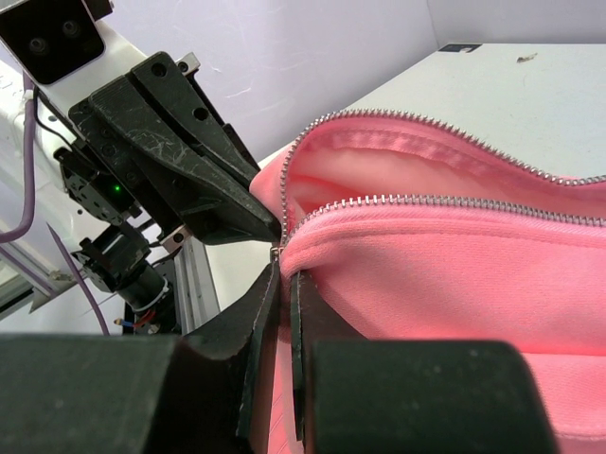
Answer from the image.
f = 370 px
sensor-to-spot at pixel x=460, y=46 distance: 81.4 cm
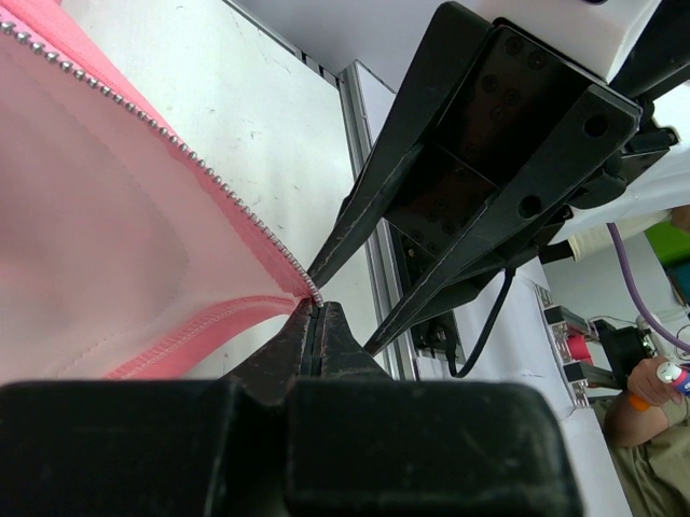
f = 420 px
sensor-to-spot at pixel x=447, y=319 distance: 46.8 cm
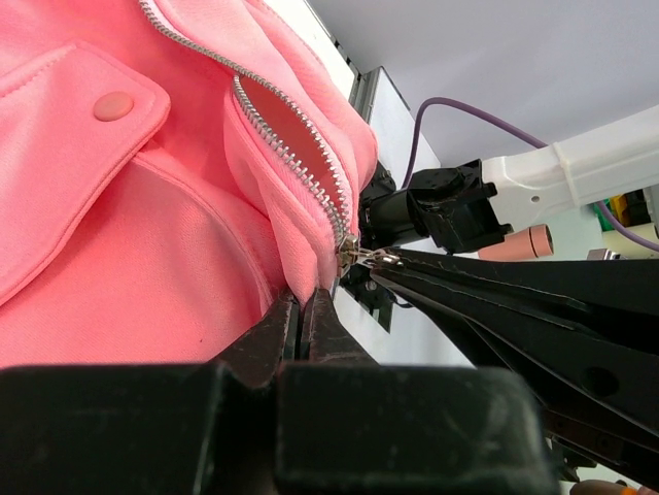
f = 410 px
sensor-to-spot at pixel x=441, y=72 distance: 62.3 cm
